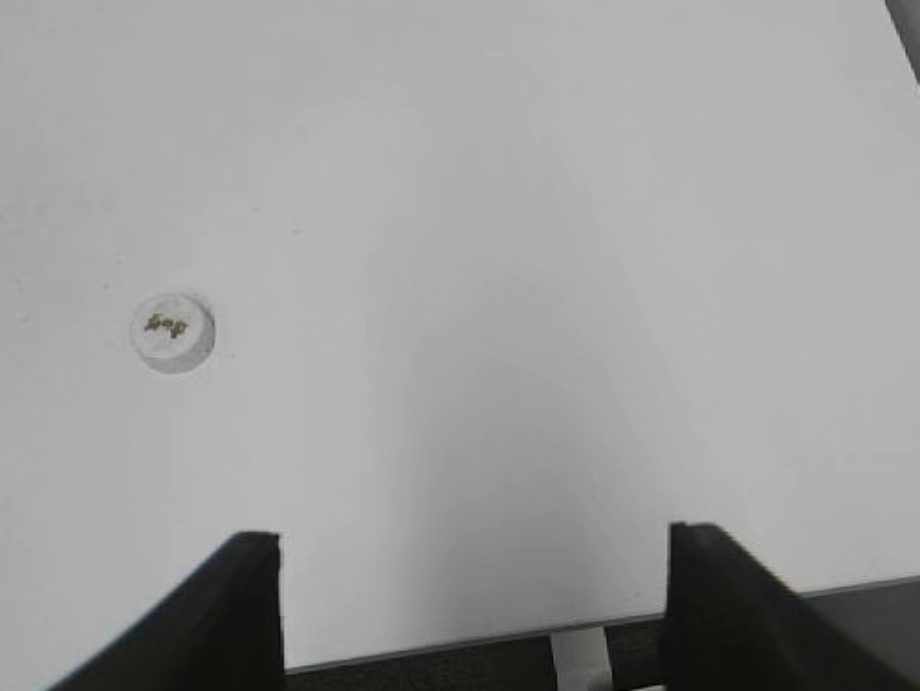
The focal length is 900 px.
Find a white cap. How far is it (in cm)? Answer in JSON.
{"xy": [173, 330], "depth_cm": 35.3}
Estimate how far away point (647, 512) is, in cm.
34.0
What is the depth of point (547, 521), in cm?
33.8
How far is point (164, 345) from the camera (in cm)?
35.1
